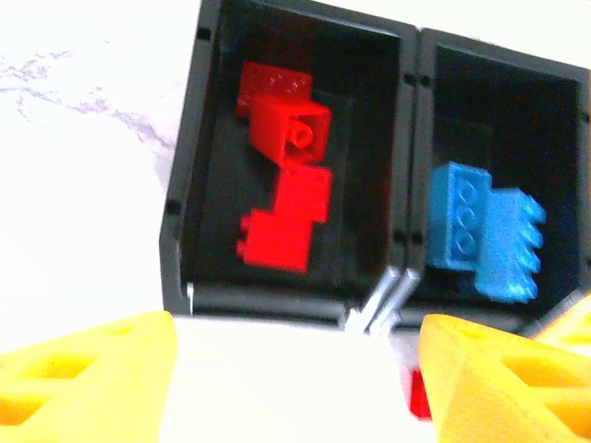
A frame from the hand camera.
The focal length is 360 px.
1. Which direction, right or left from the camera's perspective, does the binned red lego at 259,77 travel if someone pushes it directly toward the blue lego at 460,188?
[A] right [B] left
[A]
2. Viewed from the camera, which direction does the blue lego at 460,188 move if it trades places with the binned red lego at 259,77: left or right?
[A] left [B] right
[A]
